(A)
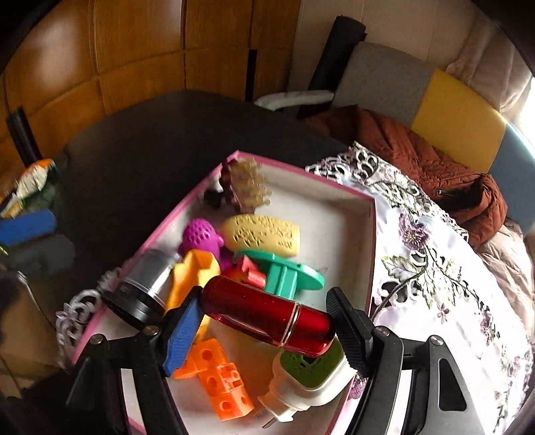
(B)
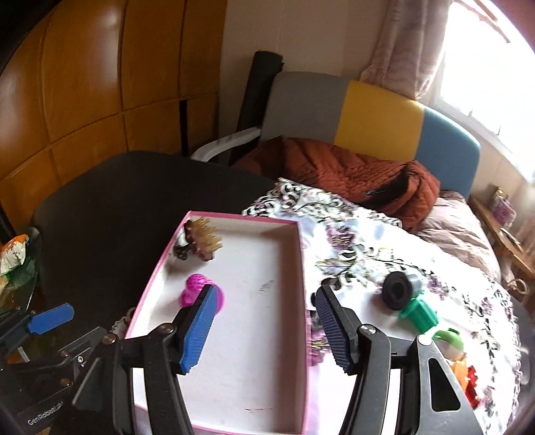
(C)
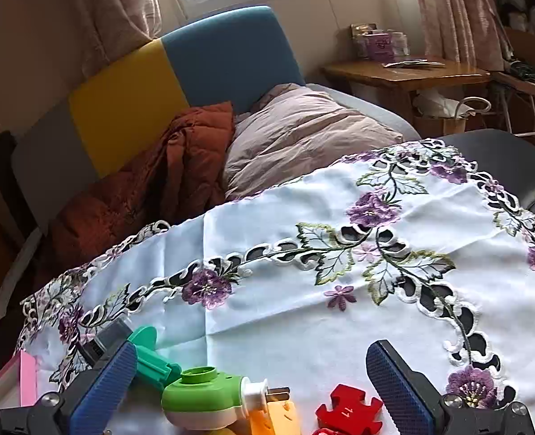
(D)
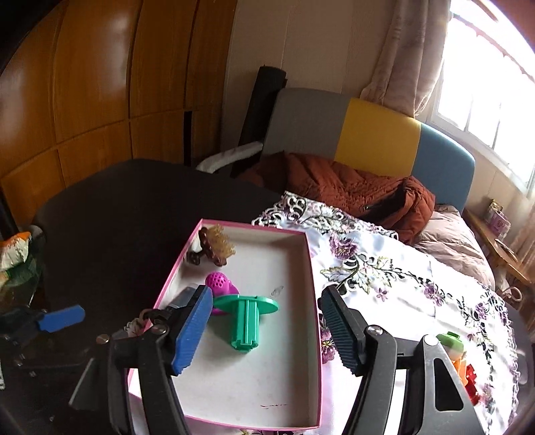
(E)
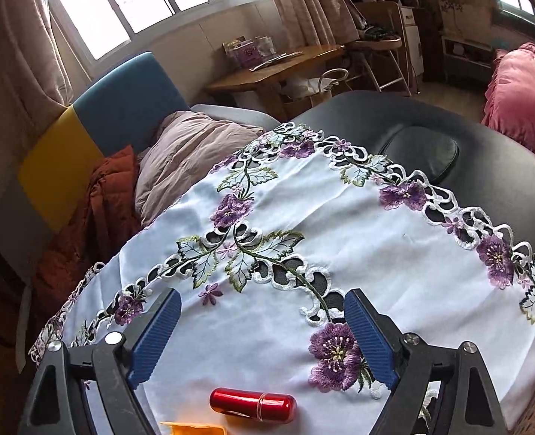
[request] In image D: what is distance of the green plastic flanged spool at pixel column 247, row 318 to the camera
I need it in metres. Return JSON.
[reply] {"answer_m": 0.207}
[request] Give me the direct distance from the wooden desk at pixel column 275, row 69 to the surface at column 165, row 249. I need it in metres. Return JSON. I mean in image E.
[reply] {"answer_m": 0.766}
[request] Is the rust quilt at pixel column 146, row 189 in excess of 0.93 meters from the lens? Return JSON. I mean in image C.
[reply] {"answer": false}
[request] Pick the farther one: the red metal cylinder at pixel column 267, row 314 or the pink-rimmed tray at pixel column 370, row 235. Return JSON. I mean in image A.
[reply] {"answer": "pink-rimmed tray"}
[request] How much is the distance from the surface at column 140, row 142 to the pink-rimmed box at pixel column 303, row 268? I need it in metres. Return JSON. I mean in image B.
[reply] {"answer_m": 1.042}
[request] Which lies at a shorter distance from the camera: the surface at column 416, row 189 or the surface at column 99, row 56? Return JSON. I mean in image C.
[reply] {"answer": "surface at column 416, row 189"}
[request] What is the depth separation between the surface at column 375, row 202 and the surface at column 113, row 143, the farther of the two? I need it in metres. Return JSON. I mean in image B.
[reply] {"answer_m": 0.096}
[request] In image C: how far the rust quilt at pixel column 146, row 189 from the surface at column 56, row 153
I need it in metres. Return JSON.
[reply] {"answer_m": 0.515}
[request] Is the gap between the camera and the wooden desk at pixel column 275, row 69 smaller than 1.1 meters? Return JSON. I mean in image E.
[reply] {"answer": true}
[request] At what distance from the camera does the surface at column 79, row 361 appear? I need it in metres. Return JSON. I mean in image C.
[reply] {"answer_m": 0.242}
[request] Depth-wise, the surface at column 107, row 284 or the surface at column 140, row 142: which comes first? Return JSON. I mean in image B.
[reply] {"answer": "surface at column 107, row 284"}
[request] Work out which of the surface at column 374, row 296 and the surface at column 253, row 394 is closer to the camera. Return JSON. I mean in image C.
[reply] {"answer": "surface at column 253, row 394"}
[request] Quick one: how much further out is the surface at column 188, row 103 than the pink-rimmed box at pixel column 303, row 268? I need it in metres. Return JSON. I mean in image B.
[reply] {"answer_m": 0.724}
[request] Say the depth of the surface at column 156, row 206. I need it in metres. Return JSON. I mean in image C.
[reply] {"answer_m": 0.594}
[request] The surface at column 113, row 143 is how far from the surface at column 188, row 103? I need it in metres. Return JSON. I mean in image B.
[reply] {"answer_m": 0.532}
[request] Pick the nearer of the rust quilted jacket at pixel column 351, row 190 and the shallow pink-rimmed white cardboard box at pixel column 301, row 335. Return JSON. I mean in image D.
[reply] {"answer": "shallow pink-rimmed white cardboard box"}
